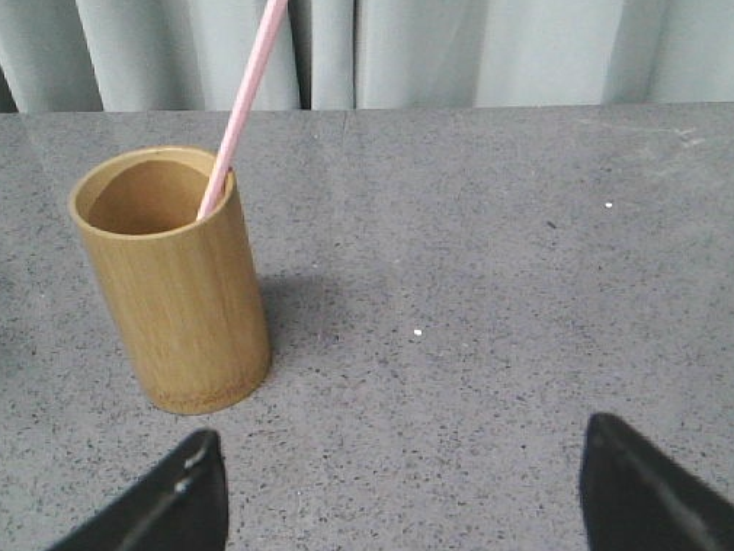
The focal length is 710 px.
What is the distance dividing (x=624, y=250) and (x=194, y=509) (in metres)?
0.469

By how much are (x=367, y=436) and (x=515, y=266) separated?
0.582 ft

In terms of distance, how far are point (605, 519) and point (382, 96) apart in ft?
2.035

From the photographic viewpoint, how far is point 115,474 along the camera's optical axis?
0.386m

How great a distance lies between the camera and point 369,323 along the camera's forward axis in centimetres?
46.6

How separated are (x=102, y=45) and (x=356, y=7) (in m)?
0.231

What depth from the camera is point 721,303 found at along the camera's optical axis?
0.465 m

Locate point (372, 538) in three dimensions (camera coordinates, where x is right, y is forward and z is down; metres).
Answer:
(0.003, 0.351, 0.129)

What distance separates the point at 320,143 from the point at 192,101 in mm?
167

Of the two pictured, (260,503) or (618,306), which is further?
(618,306)

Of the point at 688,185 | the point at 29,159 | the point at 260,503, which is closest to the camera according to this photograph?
the point at 260,503

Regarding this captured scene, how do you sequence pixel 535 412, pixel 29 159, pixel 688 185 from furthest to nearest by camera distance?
pixel 29 159 > pixel 688 185 > pixel 535 412

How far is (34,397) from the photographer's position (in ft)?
1.410

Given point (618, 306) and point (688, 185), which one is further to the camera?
point (688, 185)

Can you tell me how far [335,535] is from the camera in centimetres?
35.3

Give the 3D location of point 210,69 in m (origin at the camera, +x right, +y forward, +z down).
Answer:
(-0.149, 0.692, -0.196)

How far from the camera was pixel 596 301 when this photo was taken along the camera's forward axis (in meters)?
0.472

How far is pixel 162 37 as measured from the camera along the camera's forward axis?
2.241ft

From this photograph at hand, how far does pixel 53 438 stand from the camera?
0.407 meters

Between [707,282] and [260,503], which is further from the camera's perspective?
[707,282]

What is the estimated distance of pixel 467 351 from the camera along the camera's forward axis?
443 mm

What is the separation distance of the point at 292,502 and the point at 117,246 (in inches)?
6.06

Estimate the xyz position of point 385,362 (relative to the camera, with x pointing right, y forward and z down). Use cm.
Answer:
(1.2, 43.8, 5.4)
